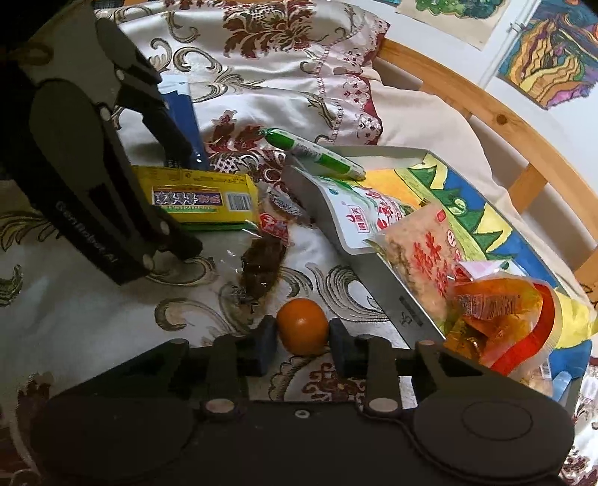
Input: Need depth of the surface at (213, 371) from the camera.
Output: The z-distance from the camera to the surface at (213, 371) is 7.1 cm.
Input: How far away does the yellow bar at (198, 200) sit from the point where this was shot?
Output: The camera sees the yellow bar at (198, 200) at a depth of 18.6 cm.
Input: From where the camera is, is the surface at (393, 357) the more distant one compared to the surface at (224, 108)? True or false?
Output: false
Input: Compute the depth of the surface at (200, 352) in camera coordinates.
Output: The camera is separated from the surface at (200, 352) by 8.8 cm.
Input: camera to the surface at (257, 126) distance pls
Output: The surface at (257, 126) appears at a camera distance of 27.6 cm.
